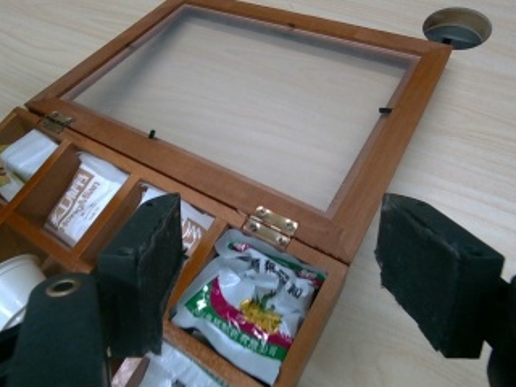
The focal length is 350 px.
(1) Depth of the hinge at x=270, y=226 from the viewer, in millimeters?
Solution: About 177 millimeters.
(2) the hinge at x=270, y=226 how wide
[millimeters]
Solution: 15 millimeters, roughly.
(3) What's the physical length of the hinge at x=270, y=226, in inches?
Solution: Maybe 1 inch.
